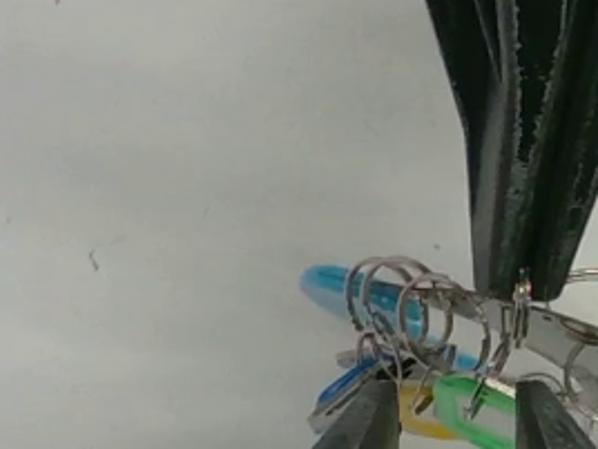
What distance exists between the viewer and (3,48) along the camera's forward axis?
1.358ft

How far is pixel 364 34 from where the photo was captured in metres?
0.38

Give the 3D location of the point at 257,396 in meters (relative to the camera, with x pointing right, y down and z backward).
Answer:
(-0.015, 0.065, -0.332)

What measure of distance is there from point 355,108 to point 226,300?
95 millimetres

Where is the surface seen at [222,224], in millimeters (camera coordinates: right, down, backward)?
(-29, 1, -361)

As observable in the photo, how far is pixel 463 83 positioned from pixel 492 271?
0.03 metres

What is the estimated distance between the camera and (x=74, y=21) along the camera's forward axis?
412mm

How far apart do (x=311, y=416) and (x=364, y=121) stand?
124 mm

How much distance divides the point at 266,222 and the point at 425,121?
3.01 inches

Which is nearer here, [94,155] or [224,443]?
[224,443]

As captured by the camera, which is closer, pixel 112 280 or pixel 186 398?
pixel 186 398

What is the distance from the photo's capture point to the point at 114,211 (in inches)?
14.69

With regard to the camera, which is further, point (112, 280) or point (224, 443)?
point (112, 280)

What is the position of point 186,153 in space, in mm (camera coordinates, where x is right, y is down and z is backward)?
(-44, -29, -376)

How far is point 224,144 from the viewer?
37.4 centimetres

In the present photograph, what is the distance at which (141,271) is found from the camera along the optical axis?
361 millimetres

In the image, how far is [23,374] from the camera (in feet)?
1.17

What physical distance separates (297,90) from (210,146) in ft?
0.14

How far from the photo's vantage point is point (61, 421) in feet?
1.13

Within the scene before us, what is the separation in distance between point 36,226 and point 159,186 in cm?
5.2

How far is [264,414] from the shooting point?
0.33m
